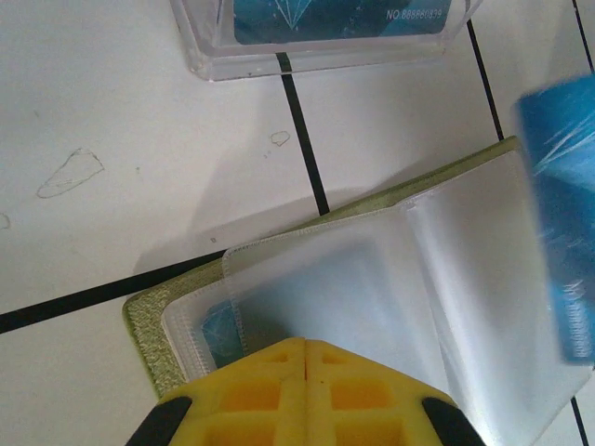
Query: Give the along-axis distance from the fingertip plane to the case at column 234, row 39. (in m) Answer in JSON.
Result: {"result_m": 0.043}
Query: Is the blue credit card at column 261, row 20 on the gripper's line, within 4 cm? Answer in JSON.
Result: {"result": false}
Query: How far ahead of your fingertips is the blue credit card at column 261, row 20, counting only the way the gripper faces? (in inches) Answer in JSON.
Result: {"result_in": 1.8}
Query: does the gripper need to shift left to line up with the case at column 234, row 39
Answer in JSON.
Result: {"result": true}
